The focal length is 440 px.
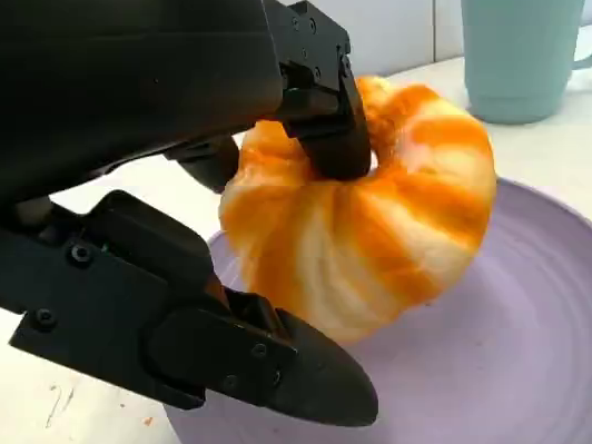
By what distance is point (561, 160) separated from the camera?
28.2cm

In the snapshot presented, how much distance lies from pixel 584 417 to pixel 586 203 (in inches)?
5.61

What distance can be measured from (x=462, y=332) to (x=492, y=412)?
3.8 cm

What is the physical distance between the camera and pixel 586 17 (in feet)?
1.52

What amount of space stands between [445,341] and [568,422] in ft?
0.17

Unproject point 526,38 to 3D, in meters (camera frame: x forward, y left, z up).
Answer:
(0.288, -0.151, 0.121)

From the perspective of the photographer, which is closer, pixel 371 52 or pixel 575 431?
pixel 575 431

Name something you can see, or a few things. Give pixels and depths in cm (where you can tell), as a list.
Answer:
- bread (377, 227)
- plate (516, 401): 15.8 cm

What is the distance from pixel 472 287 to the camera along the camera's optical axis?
205 millimetres

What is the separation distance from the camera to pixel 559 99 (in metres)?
0.32

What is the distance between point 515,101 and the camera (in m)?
0.32

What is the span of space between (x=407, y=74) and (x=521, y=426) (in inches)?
15.16

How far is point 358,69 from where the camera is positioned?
468 mm

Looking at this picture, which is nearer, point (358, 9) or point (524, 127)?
point (524, 127)

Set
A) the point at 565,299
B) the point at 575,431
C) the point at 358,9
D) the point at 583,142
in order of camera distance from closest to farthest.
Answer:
the point at 575,431 < the point at 565,299 < the point at 583,142 < the point at 358,9

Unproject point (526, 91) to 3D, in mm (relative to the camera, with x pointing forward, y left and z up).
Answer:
(312, -164, 93)

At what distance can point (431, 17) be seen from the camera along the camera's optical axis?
0.44 metres

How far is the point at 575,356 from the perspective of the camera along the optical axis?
166mm
